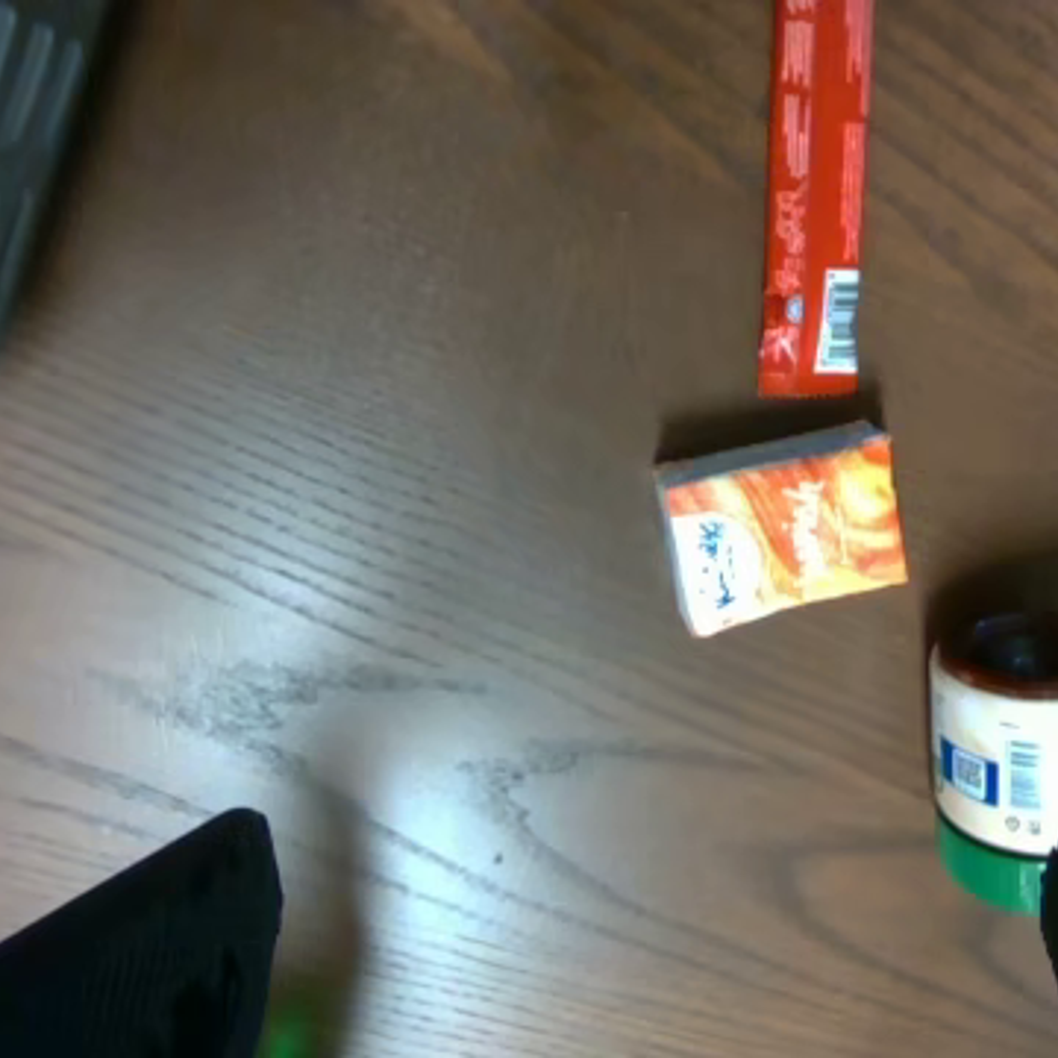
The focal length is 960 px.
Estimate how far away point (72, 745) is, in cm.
30.9
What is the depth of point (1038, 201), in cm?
31.2
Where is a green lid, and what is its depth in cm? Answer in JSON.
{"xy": [994, 877], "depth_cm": 32.1}
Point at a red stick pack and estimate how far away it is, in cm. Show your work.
Position in the image: (806, 318)
Opposite edges: (767, 196), (858, 200)
Size in pixels = sqrt((858 - 767)^2 + (200 - 196)^2) = 91 px
Actual size ≈ 2.8 cm
Depth = focal length * actual size / size in pixels = 960 * 2.8 / 91 = 29.5 cm
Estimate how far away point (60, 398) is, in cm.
28.0
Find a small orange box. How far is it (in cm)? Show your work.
Position in the image: (780, 512)
Opposite edges: (674, 552), (895, 505)
Size in pixels = sqrt((895 - 674)^2 + (552 - 505)^2) = 226 px
Actual size ≈ 7.1 cm
Depth = focal length * actual size / size in pixels = 960 * 7.1 / 226 = 30.2 cm
